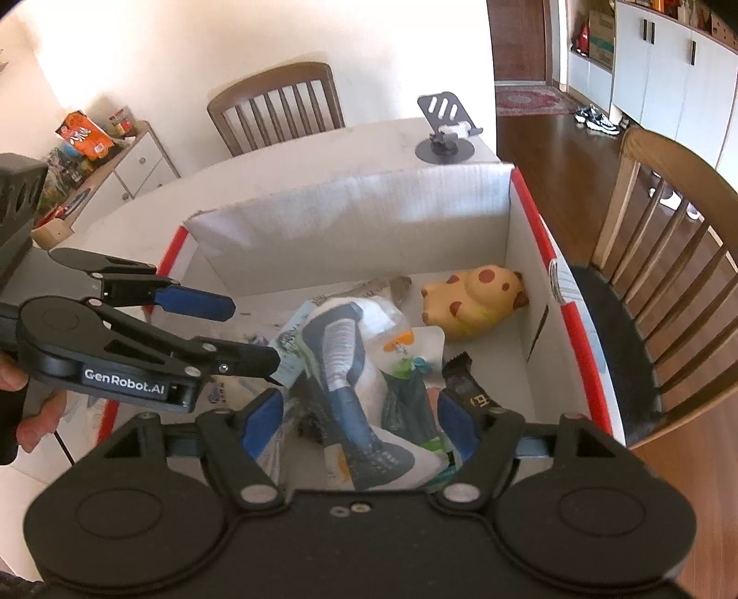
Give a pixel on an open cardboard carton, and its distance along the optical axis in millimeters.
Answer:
(350, 230), 273 millimeters

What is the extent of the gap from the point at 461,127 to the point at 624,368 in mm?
499

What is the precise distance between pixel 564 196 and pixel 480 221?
4.944 feet

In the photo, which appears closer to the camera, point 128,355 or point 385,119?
point 128,355

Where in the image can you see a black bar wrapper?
(470,392)

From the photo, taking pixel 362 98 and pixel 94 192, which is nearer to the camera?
pixel 94 192

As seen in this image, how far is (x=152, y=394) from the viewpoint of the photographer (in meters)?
0.11

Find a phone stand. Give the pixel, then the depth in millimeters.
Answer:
(445, 138), 368 millimeters

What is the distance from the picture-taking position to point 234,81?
93.3 centimetres

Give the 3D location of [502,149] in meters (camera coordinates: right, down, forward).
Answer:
(0.793, -0.929, 1.660)

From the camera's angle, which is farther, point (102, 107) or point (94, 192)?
point (102, 107)

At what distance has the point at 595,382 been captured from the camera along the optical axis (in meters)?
0.12

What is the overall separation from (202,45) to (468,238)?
45.90 inches

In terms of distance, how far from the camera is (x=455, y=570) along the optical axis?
38 mm

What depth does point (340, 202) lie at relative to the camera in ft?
0.83

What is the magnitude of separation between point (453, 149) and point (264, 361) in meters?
0.40

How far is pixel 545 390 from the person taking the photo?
0.19 metres

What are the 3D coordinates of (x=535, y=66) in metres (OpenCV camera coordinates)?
(1.443, -2.063, 2.014)

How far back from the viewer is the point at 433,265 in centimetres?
30.0

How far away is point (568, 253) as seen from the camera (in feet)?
3.93

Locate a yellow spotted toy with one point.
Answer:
[475, 300]
